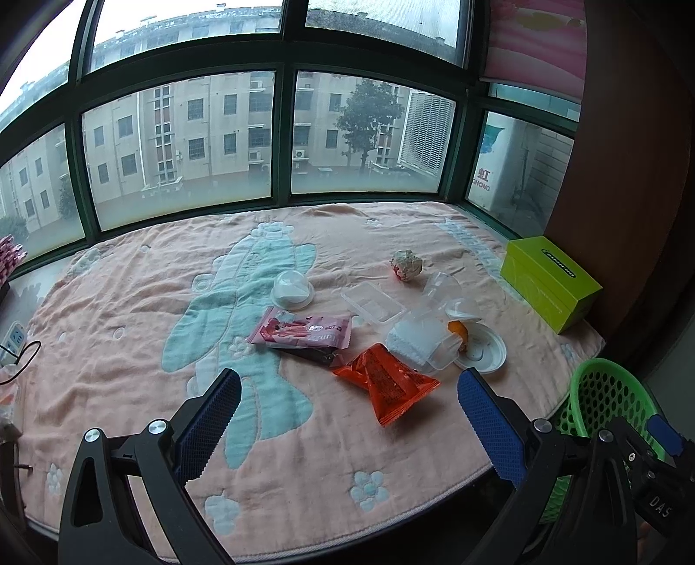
depth from camera for the point at (394, 401)
Answer:
Around 26.2 centimetres
Which one is more distant from the lens: the point at (394, 234) or the point at (163, 383)?
Answer:
The point at (394, 234)
What depth would a depth sensor at the camera report for the point at (363, 153)?
Answer:
Around 74.9 centimetres
Depth to the point at (484, 397), please.
Answer:
Around 8.8 centimetres
is the point at (372, 523) further away than 30 centimetres from cam
Write 1 for yes and 0 for no.
Answer:
0
If you measured straight from the point at (372, 523) to the point at (363, 153) with a ruler, what would you get?
Answer:
Around 86.7 centimetres
From this vantage point, how far off is the point at (278, 403)?
Answer:
Around 27.8 centimetres
